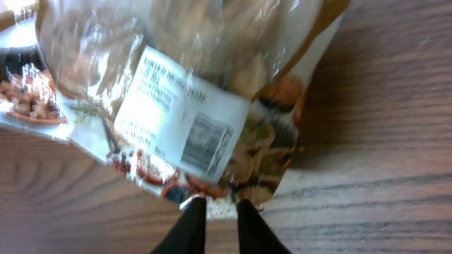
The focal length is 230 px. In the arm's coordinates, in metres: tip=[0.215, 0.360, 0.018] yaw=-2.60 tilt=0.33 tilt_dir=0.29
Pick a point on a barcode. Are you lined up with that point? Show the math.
Barcode: at (210, 133)
Going straight down, the gripper lands at: (241, 174)
Gap right in the image ≈ -0.004 m
Gap up in the image ≈ 0.035 m
Image right, in the arm's axes = (cos(yaw), sin(yaw)) = (cos(-2.60), sin(-2.60)) = (-0.857, -0.516)
Image up, in the arm's axes = (-sin(yaw), cos(yaw)) = (0.516, -0.857)
Move = gap right × image right + gap up × image up = -0.004 × (-0.857, -0.516) + 0.035 × (0.516, -0.857) = (0.021, -0.028) m
Target = tip + move = (0.215, 0.360) + (0.021, -0.028) = (0.236, 0.332) m
Length of the move = √(0.021² + (-0.028)²) = 0.035 m
Lined up (within 0.02 m)? 0.035 ≥ 0.02, so no
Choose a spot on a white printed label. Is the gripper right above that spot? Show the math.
White printed label: at (181, 119)
Going straight down, the gripper lands at: (241, 174)
Gap right in the image ≈ -0.014 m
Gap up in the image ≈ 0.040 m
Image right, in the arm's axes = (cos(yaw), sin(yaw)) = (cos(-2.60), sin(-2.60)) = (-0.857, -0.516)
Image up, in the arm's axes = (-sin(yaw), cos(yaw)) = (0.516, -0.857)
Move = gap right × image right + gap up × image up = -0.014 × (-0.857, -0.516) + 0.040 × (0.516, -0.857) = (0.033, -0.027) m
Target = tip + move = (0.215, 0.360) + (0.033, -0.027) = (0.248, 0.333) m
Length of the move = √(0.033² + (-0.027)²) = 0.043 m
Lined up (within 0.02 m)? 0.043 ≥ 0.02, so no
